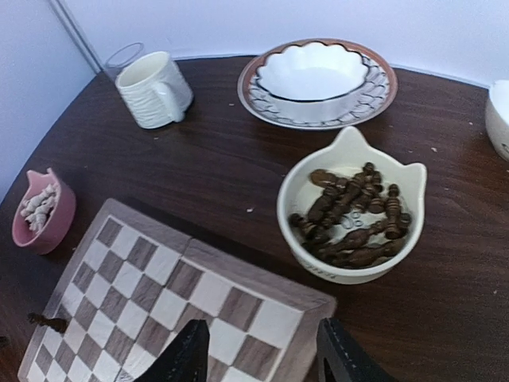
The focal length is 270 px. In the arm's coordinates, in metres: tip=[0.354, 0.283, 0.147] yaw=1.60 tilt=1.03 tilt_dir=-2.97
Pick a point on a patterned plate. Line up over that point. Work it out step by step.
Patterned plate: pixel (380, 87)
Where the gripper would land: (296, 341)
Offset right in the image ~ 0.136 m
Offset up in the image ~ 0.273 m
Image right, in the arm's axes = (cos(yaw), sin(yaw)) = (cos(1.60), sin(1.60)) = (-0.029, 1.000)
Image up, in the arm's axes = (-sin(yaw), cos(yaw)) = (-1.000, -0.029)
Move = offset right * image right + offset up * image up = 0.136 * (-0.029, 1.000) + 0.273 * (-1.000, -0.029) = (-0.277, 0.128) m
Target = tip + move = (0.354, 0.283) + (-0.277, 0.128) = (0.077, 0.411) m
Length of the move = sqrt((-0.277)**2 + 0.128**2) = 0.305 m
Lined up to begin with (within 0.02 m)? 0.305 >= 0.02, so no
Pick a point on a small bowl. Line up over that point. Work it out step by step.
Small bowl: pixel (348, 151)
Where the gripper would land: (296, 341)
Offset right in the image ~ 0.065 m
Offset up in the image ~ 0.164 m
Image right, in the arm's axes = (cos(yaw), sin(yaw)) = (cos(1.60), sin(1.60)) = (-0.029, 1.000)
Image up, in the arm's axes = (-sin(yaw), cos(yaw)) = (-1.000, -0.029)
Move = offset right * image right + offset up * image up = 0.065 * (-0.029, 1.000) + 0.164 * (-1.000, -0.029) = (-0.166, 0.060) m
Target = tip + move = (0.354, 0.283) + (-0.166, 0.060) = (0.188, 0.343) m
Length of the move = sqrt((-0.166)**2 + 0.060**2) = 0.177 m
Lined up to begin with (within 0.02 m)? 0.177 >= 0.02, so no
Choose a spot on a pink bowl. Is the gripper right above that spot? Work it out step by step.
Pink bowl: pixel (43, 242)
Where the gripper would land: (296, 341)
Offset right in the image ~ -0.337 m
Offset up in the image ~ 0.099 m
Image right, in the arm's axes = (cos(yaw), sin(yaw)) = (cos(1.60), sin(1.60)) = (-0.029, 1.000)
Image up, in the arm's axes = (-sin(yaw), cos(yaw)) = (-1.000, -0.029)
Move = offset right * image right + offset up * image up = -0.337 * (-0.029, 1.000) + 0.099 * (-1.000, -0.029) = (-0.089, -0.340) m
Target = tip + move = (0.354, 0.283) + (-0.089, -0.340) = (0.265, -0.057) m
Length of the move = sqrt((-0.089)**2 + (-0.340)**2) = 0.351 m
Lined up (within 0.02 m)? 0.351 >= 0.02, so no
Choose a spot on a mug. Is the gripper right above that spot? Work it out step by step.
Mug: pixel (156, 93)
Where the gripper would land: (296, 341)
Offset right in the image ~ -0.162 m
Offset up in the image ~ 0.299 m
Image right, in the arm's axes = (cos(yaw), sin(yaw)) = (cos(1.60), sin(1.60)) = (-0.029, 1.000)
Image up, in the arm's axes = (-sin(yaw), cos(yaw)) = (-1.000, -0.029)
Move = offset right * image right + offset up * image up = -0.162 * (-0.029, 1.000) + 0.299 * (-1.000, -0.029) = (-0.294, -0.171) m
Target = tip + move = (0.354, 0.283) + (-0.294, -0.171) = (0.060, 0.112) m
Length of the move = sqrt((-0.294)**2 + (-0.171)**2) = 0.340 m
Lined up (within 0.02 m)? 0.340 >= 0.02, so no
